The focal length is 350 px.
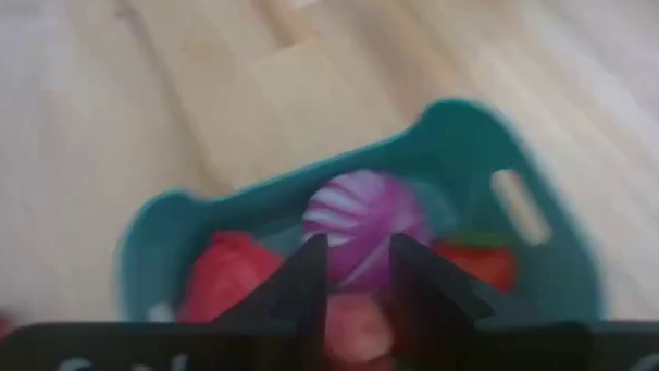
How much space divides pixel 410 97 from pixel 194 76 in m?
0.131

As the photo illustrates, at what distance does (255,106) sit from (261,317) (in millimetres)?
165

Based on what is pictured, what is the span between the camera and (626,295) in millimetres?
180

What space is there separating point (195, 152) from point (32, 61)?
0.397 ft

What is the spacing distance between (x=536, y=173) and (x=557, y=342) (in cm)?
11.4

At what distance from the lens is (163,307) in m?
0.128

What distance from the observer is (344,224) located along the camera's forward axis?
140mm

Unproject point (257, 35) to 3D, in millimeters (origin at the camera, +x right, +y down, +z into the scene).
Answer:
(-46, -96, 225)

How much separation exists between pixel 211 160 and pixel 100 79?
8.8cm

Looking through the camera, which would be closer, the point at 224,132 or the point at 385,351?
the point at 385,351

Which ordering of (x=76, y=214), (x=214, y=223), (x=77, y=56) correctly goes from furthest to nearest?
(x=77, y=56) → (x=76, y=214) → (x=214, y=223)

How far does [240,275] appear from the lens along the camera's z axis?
0.128m

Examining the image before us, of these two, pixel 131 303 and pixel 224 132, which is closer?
pixel 131 303

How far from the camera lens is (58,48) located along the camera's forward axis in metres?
0.214

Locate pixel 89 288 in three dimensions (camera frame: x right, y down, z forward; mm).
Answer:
(-114, 49, 166)

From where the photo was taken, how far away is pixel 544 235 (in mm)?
140

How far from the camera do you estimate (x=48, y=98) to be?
0.202 meters

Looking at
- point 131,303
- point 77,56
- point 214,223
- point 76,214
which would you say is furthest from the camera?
point 77,56

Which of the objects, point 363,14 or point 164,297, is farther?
point 363,14

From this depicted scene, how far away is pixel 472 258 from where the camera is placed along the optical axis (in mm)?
145

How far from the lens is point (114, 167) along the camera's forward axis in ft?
0.618

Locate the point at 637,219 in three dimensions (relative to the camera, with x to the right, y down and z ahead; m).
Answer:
(0.173, 0.019, 0.195)

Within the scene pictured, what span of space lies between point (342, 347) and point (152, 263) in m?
0.074
